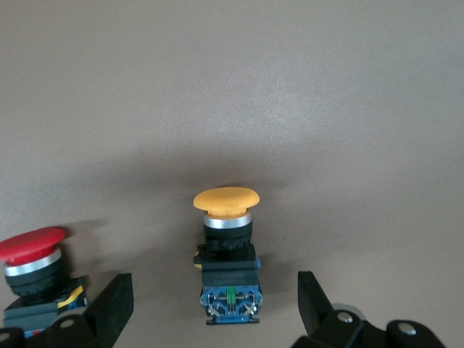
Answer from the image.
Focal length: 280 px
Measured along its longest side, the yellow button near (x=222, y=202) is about 1.5 inches.
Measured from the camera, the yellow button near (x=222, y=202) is 6.5 inches away.
